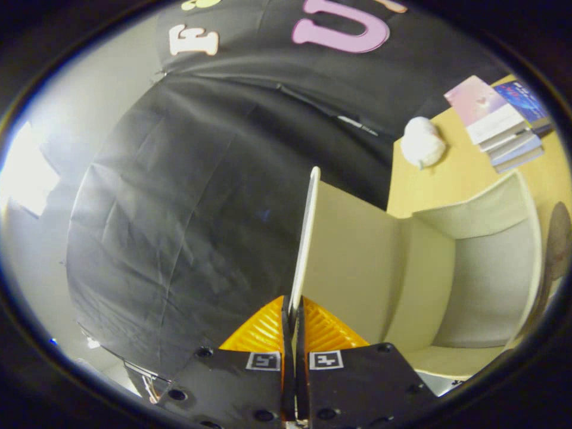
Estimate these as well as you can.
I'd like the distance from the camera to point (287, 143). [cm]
71.7 cm.
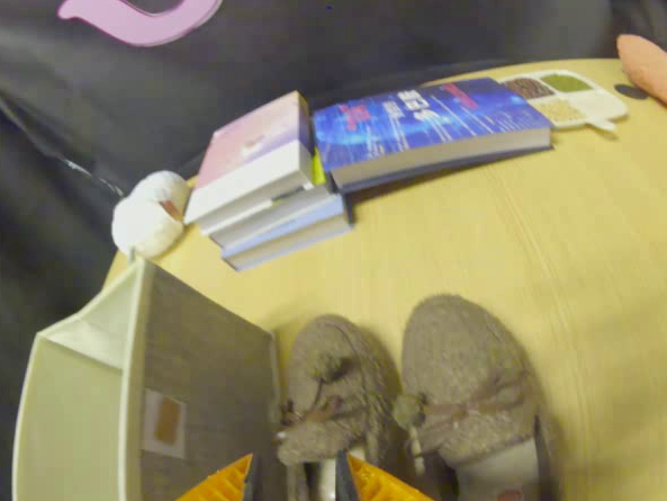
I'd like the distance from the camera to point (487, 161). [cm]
38.4 cm.
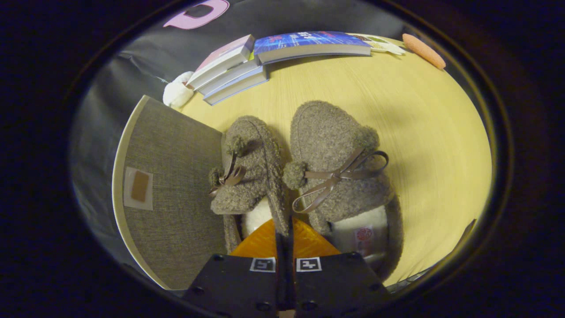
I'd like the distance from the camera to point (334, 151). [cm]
10.5 cm.
